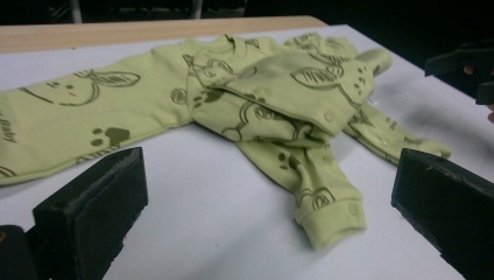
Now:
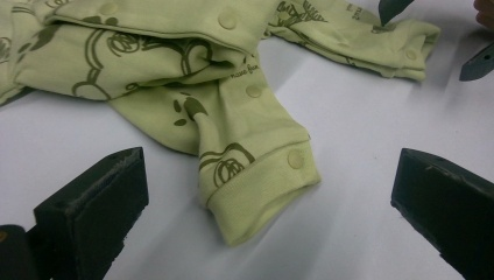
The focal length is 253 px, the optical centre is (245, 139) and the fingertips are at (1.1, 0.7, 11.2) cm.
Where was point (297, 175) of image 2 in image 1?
[354, 219]
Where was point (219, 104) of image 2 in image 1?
[308, 162]
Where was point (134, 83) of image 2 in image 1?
[258, 136]
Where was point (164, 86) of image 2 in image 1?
[272, 142]
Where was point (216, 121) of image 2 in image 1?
[307, 172]
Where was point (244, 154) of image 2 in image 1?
[330, 195]
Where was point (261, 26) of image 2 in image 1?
[344, 123]
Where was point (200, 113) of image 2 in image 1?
[301, 165]
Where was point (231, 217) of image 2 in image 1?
[320, 229]
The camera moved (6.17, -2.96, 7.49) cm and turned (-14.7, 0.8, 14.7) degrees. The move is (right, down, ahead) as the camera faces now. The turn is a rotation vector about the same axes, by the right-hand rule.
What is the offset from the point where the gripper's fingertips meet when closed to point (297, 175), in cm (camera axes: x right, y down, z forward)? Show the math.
Same point in image 1: (354, 219)
Lens distortion: small
Corrected for the turn = (354, 219) rotated by (14.7, -0.8, -14.7) degrees = (354, 124)
Disparity in x = 354 - 297 = 57 px
Pixels from centre = 354 - 245 = 109 px
Depth = (focal length * move right - pixels from centre * move ahead) / disparity = (253 * 6.17 - 109 * 7.49) / 57 = (1561.01 - 816.41) / 57 = 744.6 / 57 = 13.1 cm
Right of the camera = (x - centre x) * depth / focal length = (297 - 245) * 13.1 / 253 = 2.7 cm
Down from the camera = (y - centre y) * depth / focal length = (175 - 139) * 13.1 / 253 = 1.9 cm
Offset = (right, down, depth) - fingertips = (2.7, 1.9, 13.1) - (1.1, 0.7, 11.2) = (1.6, 1.2, 1.9) cm
Between the fingers? maybe
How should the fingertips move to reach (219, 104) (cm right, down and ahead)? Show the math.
Same point in image 1: (308, 162)
Lens distortion: small
Corrected for the turn = (308, 162) rotated by (14.7, -0.8, -14.7) degrees = (301, 81)
Disparity in x = 301 - 219 = 82 px
Pixels from centre = 301 - 245 = 56 px
Depth = (focal length * move right - pixels from centre * move ahead) / disparity = (253 * 6.17 - 56 * 7.49) / 82 = (1561.01 - 419.44) / 82 = 1141.57 / 82 = 13.9 cm
Right of the camera = (x - centre x) * depth / focal length = (219 - 245) * 13.9 / 253 = -1.4 cm
Down from the camera = (y - centre y) * depth / focal length = (104 - 139) * 13.9 / 253 = -1.9 cm
Offset = (right, down, depth) - fingertips = (-1.4, -1.9, 13.9) - (1.1, 0.7, 11.2) = (-2.5, -2.6, 2.7) cm
Between the fingers? no
